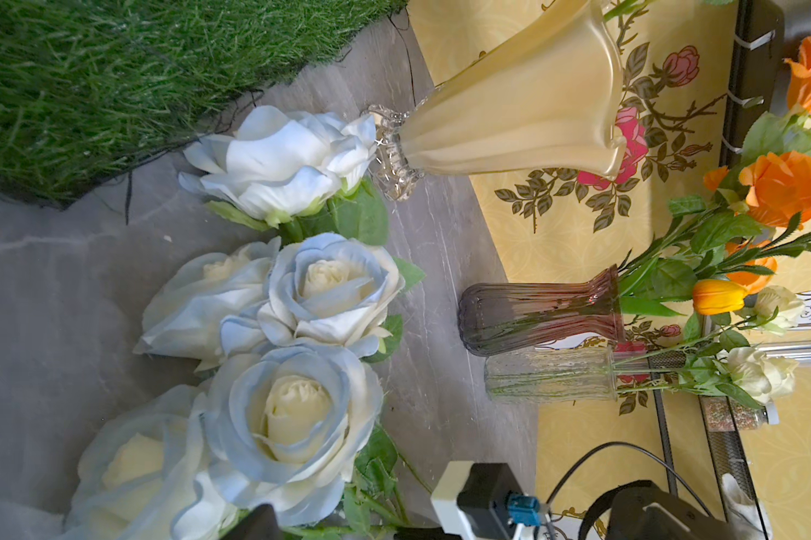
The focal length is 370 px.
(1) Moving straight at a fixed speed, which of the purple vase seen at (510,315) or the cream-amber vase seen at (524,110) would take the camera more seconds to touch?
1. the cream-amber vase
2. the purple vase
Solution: 2
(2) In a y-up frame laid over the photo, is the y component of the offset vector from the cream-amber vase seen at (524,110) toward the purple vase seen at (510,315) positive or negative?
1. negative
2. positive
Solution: 1
